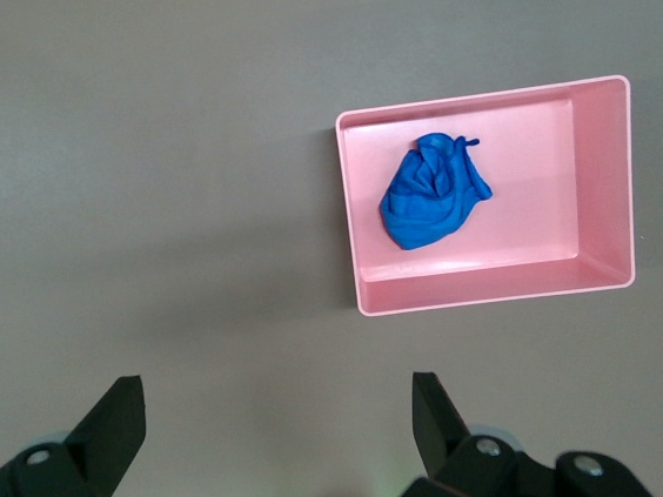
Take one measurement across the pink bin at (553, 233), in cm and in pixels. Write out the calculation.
Physical span ≈ 33.0 cm
Edge pixels: (348, 214), (630, 180)
Apparent span = √((630 − 348)² + (214 − 180)²) = 284 px
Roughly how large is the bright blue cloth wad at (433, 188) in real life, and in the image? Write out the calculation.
Physical span ≈ 14.0 cm
Edge pixels: (389, 233), (467, 155)
Apparent span = √((467 − 389)² + (233 − 155)²) = 110 px
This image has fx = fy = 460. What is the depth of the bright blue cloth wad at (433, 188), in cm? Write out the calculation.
Distance from the camera = focal length × physical span ÷ apparent span = 460 × 14.0 ÷ 110 = 58.5 cm
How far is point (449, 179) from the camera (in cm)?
57.2
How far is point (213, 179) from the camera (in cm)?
62.1
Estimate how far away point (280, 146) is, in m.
0.61
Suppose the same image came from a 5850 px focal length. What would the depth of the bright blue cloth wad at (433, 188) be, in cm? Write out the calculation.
Distance from the camera = focal length × physical span ÷ apparent span = 5850 × 14.0 ÷ 110 = 744.5 cm
